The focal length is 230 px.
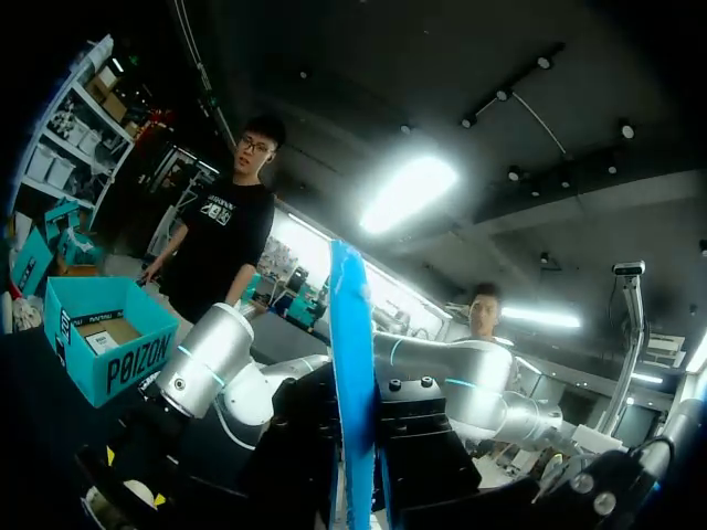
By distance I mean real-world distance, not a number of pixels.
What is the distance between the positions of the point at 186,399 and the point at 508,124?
7.384 ft

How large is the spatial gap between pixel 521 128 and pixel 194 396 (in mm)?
2239

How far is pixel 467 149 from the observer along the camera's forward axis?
5.916 feet

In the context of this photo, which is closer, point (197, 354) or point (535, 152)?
point (197, 354)

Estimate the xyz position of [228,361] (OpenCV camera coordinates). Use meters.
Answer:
(-0.196, 0.150, 0.310)

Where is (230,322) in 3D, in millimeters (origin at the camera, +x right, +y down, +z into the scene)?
(-199, 92, 338)

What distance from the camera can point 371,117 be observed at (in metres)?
2.143

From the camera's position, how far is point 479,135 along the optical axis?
5.195 feet

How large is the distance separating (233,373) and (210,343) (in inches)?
2.45

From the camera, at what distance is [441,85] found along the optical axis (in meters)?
1.389

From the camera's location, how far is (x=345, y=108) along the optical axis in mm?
2207

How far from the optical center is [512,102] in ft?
3.613

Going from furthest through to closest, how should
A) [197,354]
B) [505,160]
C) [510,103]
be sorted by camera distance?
[505,160]
[510,103]
[197,354]

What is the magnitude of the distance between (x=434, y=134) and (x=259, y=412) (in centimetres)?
239.1

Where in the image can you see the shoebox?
(104, 342)

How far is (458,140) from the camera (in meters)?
1.783

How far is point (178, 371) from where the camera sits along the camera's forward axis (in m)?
0.248
